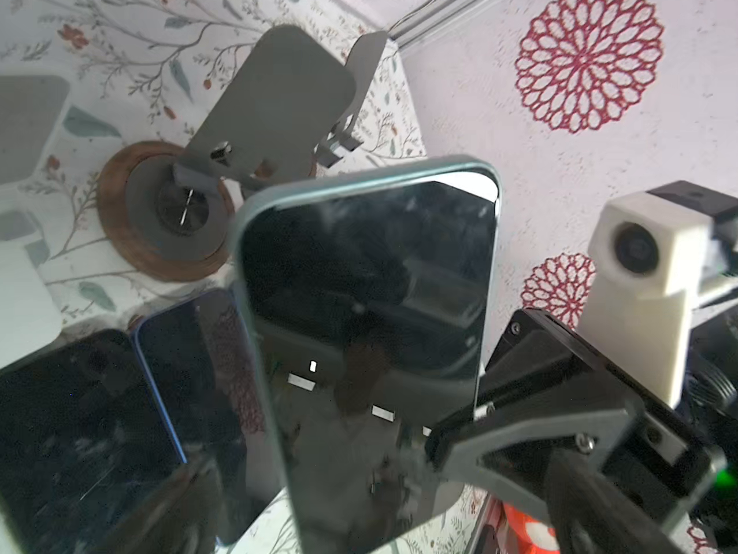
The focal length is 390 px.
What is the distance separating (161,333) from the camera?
0.811 feet

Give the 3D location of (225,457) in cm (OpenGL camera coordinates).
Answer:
(-9.3, -10.9, -26.6)

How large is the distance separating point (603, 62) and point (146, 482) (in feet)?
2.385

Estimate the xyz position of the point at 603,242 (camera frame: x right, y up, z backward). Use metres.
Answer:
(0.100, 0.014, -0.159)

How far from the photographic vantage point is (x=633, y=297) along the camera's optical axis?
16.4 centimetres

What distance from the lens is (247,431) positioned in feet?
0.927

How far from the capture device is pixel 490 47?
0.646 metres

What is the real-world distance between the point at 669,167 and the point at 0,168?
2.374 ft

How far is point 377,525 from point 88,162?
0.246m

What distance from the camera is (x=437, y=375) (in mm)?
130

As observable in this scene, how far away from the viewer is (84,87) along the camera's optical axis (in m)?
0.245

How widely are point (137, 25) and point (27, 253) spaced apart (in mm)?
175

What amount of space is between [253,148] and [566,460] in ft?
0.692

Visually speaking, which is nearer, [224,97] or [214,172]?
[224,97]

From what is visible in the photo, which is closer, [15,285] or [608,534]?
[608,534]

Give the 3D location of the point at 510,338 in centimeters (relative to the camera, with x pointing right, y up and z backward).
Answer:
(7.7, -3.1, -21.0)

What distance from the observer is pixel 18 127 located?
135 millimetres

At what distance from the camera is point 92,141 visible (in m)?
0.244

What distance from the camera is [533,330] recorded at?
195 millimetres

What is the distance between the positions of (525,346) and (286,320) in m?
0.127

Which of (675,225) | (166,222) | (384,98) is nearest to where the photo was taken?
(675,225)

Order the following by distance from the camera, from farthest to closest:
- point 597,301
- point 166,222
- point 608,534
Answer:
point 166,222 → point 597,301 → point 608,534

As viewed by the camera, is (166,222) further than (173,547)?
Yes
